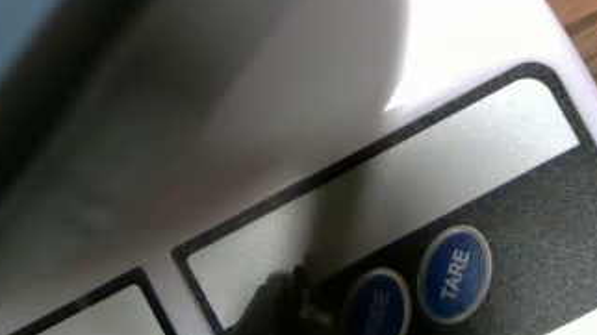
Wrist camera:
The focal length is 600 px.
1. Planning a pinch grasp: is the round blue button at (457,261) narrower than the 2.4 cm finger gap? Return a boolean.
True
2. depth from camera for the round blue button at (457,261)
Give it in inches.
About 3.8 in.
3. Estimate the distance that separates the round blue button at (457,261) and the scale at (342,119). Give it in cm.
About 2.9 cm.
